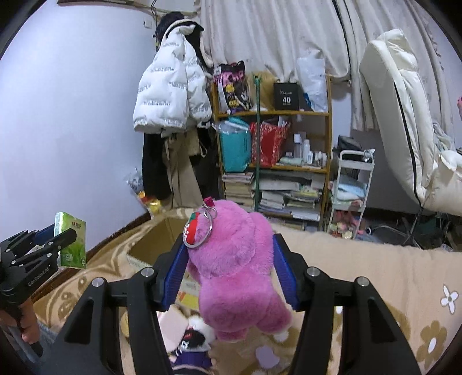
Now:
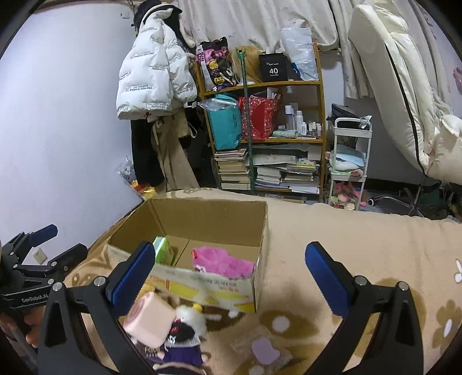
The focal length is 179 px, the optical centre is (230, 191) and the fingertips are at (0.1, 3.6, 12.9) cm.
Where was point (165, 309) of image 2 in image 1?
[180, 318]
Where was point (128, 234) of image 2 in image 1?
[146, 249]
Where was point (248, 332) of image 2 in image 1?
[253, 340]
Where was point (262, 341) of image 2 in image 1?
[265, 348]
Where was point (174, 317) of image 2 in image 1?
[187, 325]
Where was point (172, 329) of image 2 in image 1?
[186, 335]
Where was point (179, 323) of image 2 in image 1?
[191, 331]
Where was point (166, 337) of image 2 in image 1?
[179, 342]
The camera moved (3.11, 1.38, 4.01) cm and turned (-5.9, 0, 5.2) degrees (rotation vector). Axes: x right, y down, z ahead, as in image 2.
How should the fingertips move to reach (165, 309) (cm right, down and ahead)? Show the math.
Match in image 1: (180, 318)
Lens distortion: too large to triangulate
Depth ≈ 20.2 cm
Right of the camera ≈ -9.3 cm
Down from the camera ≈ 16.9 cm
Offset = (right, down, depth) − fingertips = (-9.3, 16.9, 20.2) − (0.1, 3.6, 12.9) = (-9.4, 13.3, 7.3) cm
Between the fingers? no
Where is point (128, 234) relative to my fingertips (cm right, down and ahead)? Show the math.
Match in image 1: (146, 249)
Lens distortion: too large to triangulate
Depth ≈ 28.7 cm
Right of the camera ≈ -18.9 cm
Down from the camera ≈ 8.1 cm
Offset = (right, down, depth) − fingertips = (-18.9, 8.1, 28.7) − (0.1, 3.6, 12.9) = (-19.0, 4.5, 15.8) cm
Between the fingers? no
